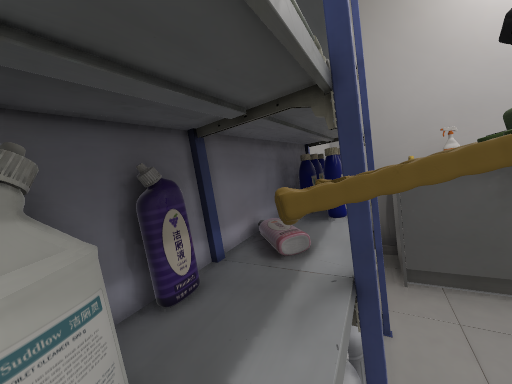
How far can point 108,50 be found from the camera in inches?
6.70

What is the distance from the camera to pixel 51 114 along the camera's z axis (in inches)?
10.72

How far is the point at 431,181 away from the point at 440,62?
7.754ft

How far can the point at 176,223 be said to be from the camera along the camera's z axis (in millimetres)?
351

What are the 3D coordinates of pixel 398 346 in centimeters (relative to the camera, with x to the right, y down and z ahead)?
(78.3, 84.9, 108.5)

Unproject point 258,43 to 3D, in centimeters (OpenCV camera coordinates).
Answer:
(0.2, -14.5, 19.2)

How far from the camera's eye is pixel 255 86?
288mm

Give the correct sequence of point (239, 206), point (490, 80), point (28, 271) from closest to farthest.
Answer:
1. point (28, 271)
2. point (239, 206)
3. point (490, 80)

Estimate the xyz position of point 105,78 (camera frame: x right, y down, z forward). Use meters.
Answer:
(-0.145, -0.109, 0.189)

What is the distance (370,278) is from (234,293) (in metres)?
0.227

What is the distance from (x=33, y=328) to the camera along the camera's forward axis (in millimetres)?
123

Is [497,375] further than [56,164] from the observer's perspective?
Yes

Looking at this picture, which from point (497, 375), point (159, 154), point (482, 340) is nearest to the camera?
point (159, 154)

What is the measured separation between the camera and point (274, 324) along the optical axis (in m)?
0.266

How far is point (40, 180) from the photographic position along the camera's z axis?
0.258 m

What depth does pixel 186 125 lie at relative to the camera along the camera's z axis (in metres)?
0.427

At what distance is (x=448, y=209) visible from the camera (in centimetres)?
133.4

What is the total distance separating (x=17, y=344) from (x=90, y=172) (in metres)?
0.251

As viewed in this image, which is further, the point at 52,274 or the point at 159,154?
the point at 159,154

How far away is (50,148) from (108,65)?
17.9cm

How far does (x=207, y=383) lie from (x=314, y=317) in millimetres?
146

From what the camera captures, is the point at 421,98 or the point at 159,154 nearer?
the point at 159,154
